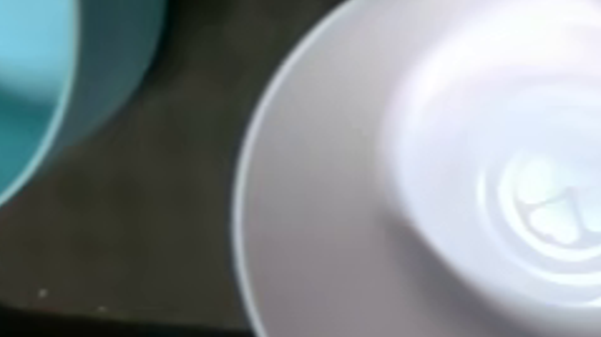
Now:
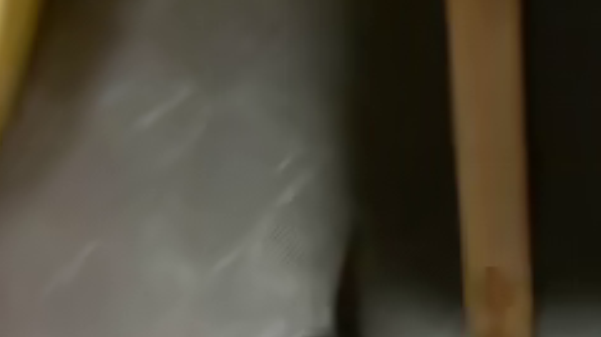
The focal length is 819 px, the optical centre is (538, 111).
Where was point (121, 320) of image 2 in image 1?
out of view
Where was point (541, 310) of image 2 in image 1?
out of view
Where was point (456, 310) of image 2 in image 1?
out of view
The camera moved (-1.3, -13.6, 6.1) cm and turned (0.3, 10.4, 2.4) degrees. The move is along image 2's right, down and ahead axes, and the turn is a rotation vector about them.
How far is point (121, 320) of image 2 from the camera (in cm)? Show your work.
In image 1: out of view, so can't triangulate
Estimated depth ≈ 10.1 cm
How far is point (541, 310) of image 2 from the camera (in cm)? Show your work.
In image 1: out of view, so can't triangulate
Estimated depth ≈ 9.9 cm
